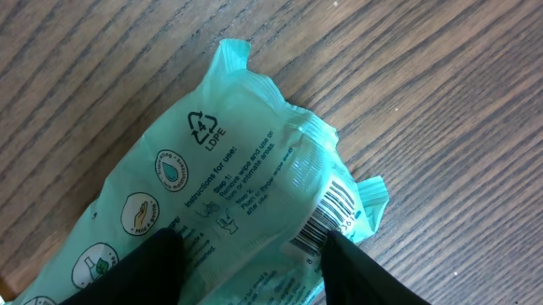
the pale green packet at x=231, y=174 fingertip range: 26mm
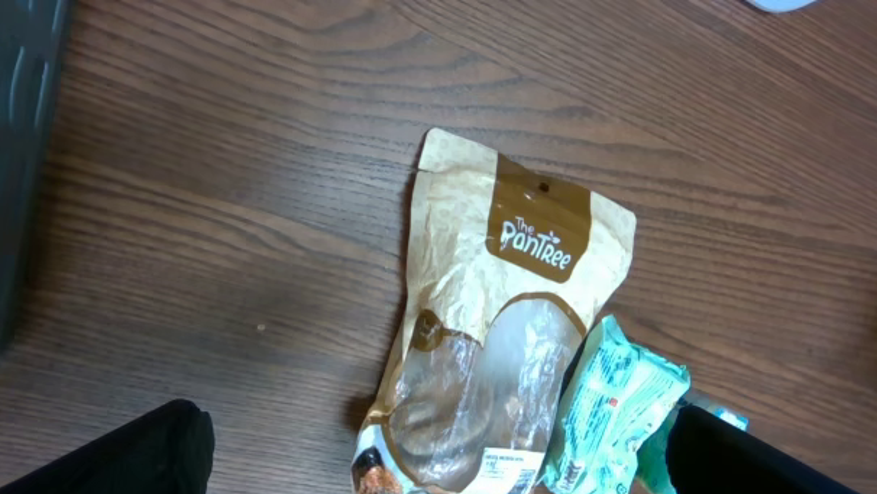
the teal packet at x=625, y=388 fingertip range: 241mm
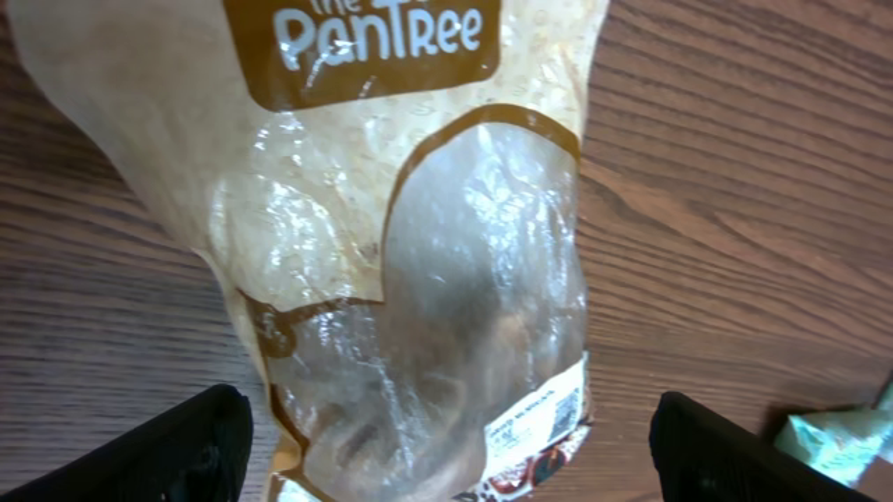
the white barcode label at x=540, y=419 fingertip range: 73mm
